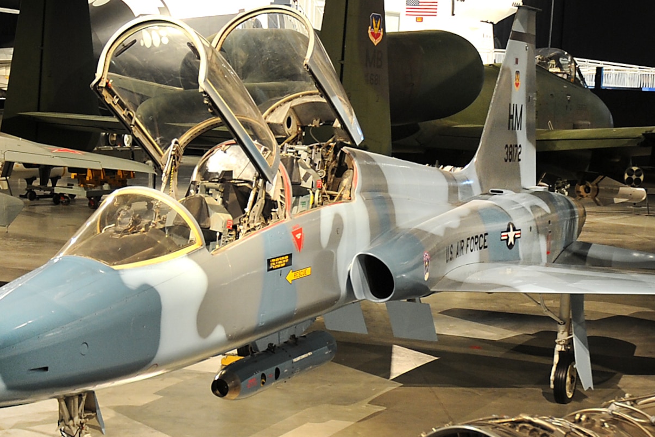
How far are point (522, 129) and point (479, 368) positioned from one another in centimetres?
241

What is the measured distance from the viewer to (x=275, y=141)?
5.86 meters

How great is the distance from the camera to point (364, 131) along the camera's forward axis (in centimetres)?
1096

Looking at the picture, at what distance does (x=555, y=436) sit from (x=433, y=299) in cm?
827

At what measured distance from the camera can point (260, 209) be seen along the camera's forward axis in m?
5.74

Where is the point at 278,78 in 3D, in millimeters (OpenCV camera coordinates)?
(-348, -985, 6595)

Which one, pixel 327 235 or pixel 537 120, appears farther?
pixel 537 120

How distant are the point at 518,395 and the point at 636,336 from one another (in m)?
2.70

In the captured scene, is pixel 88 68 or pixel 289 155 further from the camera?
pixel 88 68

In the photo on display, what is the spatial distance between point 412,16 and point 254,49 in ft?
43.2

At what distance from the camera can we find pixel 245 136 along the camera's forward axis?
541cm

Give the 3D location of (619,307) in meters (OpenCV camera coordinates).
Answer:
(3.34, 1.02, 10.81)

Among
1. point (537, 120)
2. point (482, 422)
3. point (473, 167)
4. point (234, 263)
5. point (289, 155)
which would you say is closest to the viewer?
point (482, 422)

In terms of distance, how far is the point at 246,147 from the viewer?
5.44 m

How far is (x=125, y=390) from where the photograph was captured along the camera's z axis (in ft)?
22.9

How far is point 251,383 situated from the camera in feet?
18.3

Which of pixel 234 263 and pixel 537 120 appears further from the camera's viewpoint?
pixel 537 120

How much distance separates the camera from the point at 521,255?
25.8 ft

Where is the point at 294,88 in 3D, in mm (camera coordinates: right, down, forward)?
(-234, -915, 6617)

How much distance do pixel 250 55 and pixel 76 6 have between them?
18.4 feet

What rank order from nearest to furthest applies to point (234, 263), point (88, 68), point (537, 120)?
1. point (234, 263)
2. point (88, 68)
3. point (537, 120)

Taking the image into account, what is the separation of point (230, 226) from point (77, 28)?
6785 mm

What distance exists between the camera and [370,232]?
6.68 metres
